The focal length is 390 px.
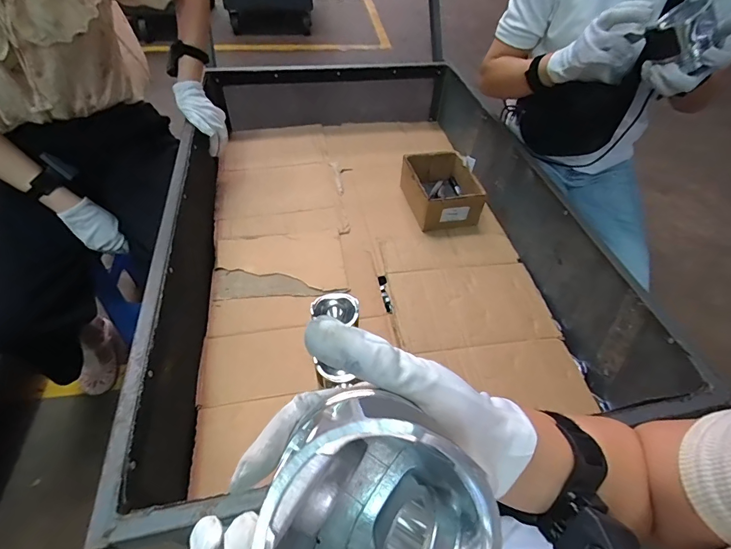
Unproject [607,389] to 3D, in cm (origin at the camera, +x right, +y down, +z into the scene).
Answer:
(43.3, 20.4, 68.2)

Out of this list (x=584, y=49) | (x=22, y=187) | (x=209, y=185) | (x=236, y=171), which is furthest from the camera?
(x=236, y=171)

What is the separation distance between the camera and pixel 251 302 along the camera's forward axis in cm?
78.9

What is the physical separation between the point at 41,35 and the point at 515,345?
102.0 centimetres

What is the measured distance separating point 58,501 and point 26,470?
125 millimetres

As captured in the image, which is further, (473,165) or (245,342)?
(473,165)

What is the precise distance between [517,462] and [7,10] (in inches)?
38.23

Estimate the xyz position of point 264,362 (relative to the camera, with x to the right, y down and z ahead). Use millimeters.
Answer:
(-181, 159, 711)

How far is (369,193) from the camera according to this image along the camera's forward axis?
3.481 ft

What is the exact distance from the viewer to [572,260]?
2.373 feet

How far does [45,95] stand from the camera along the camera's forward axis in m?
0.745

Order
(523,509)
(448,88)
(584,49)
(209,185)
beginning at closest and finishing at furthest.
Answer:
1. (523,509)
2. (584,49)
3. (209,185)
4. (448,88)

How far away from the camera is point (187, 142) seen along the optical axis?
832 millimetres

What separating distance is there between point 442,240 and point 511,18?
20.00 inches

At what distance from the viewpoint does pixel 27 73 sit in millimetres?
713

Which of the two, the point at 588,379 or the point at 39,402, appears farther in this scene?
the point at 39,402

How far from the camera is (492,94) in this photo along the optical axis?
0.976 metres

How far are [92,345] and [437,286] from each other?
3.454ft

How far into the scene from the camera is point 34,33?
2.226ft

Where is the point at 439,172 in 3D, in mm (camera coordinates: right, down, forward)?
(207, -283, 1080)

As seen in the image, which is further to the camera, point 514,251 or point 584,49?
point 514,251

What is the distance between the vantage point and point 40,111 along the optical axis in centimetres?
76.9

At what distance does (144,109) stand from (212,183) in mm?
228
